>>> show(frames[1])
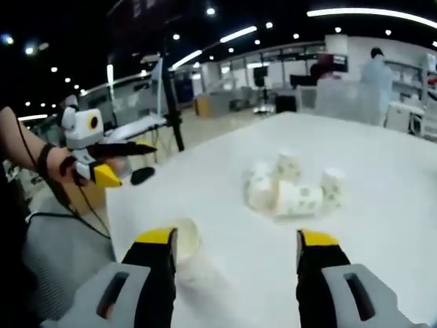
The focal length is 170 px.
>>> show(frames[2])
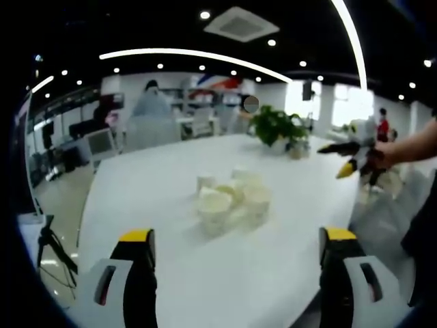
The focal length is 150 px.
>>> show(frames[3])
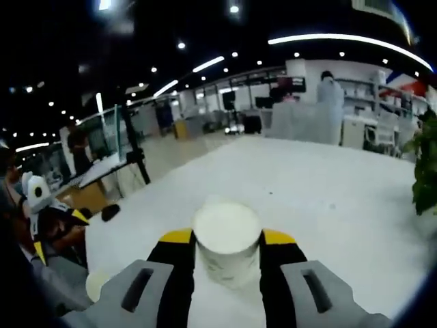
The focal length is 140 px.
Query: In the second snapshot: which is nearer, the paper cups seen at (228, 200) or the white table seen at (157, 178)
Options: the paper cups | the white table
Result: the paper cups
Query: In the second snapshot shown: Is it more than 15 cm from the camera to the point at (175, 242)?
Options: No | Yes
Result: Yes
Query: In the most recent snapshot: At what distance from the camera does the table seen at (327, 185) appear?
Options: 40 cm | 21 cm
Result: 40 cm
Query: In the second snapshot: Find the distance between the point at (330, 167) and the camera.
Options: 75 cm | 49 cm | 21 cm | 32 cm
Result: 75 cm
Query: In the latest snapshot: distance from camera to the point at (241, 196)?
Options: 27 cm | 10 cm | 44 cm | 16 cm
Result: 44 cm
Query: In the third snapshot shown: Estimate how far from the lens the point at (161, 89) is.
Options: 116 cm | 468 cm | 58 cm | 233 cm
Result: 468 cm
